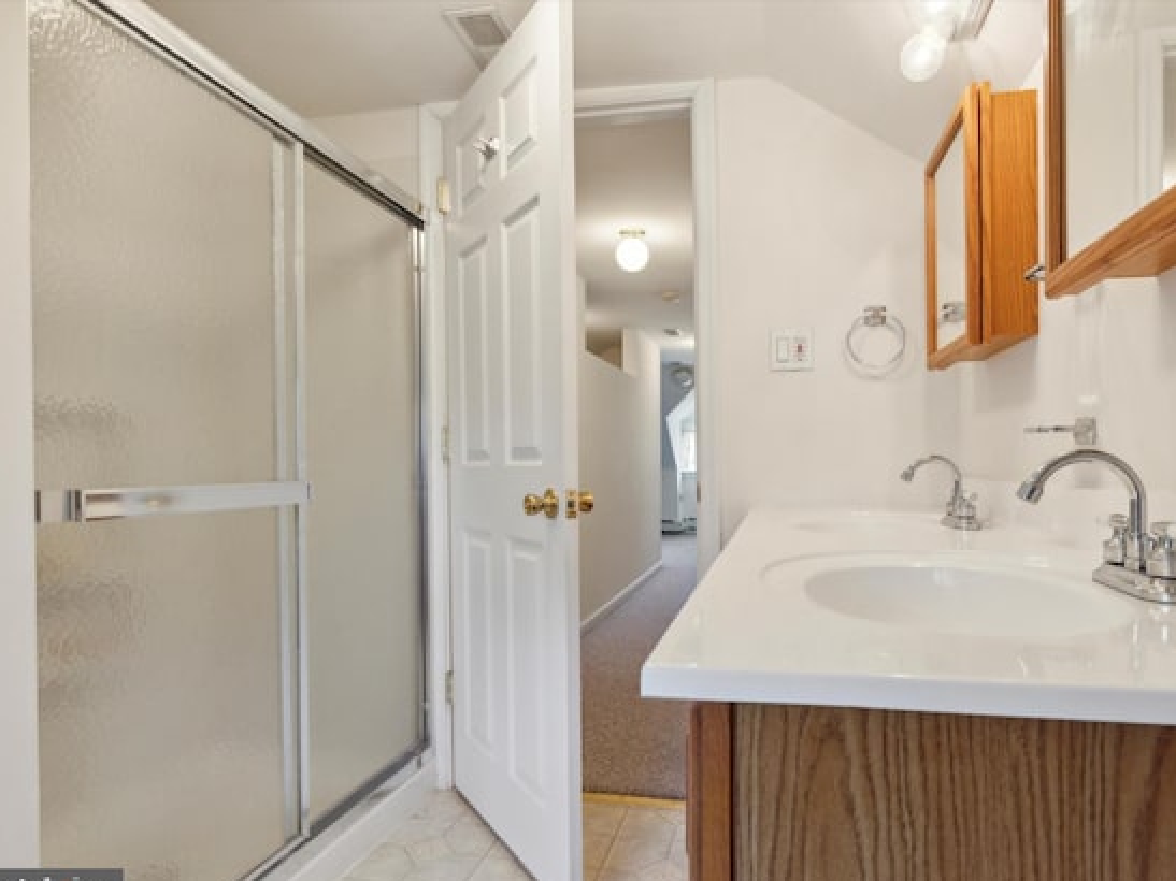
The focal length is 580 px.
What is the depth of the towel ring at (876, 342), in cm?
163.3
